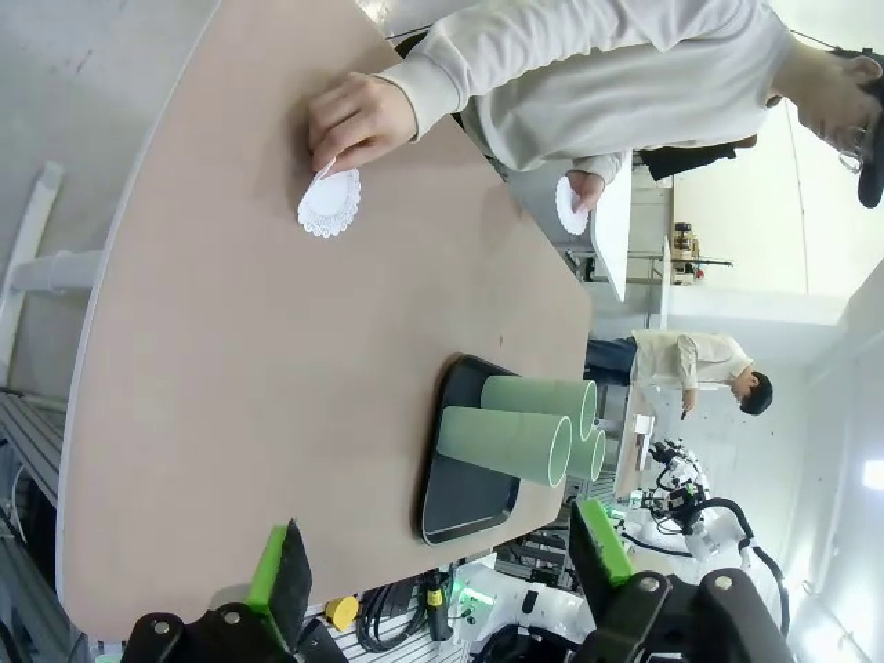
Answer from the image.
[request] between the pale green cup at x=526, y=445 and the coaster at x=329, y=203 which is further from camera
[reply] pale green cup
[request] I'd like to know the width of the pale green cup at x=526, y=445. Measure in m.
[reply] 0.072
[request] Tell me how far into the scene the black tray at x=467, y=497 sits, measured from the camera. Measure in m.
[reply] 0.734
[request] How long is the pale green cup at x=526, y=445, as best you can tell, in m?
[reply] 0.167
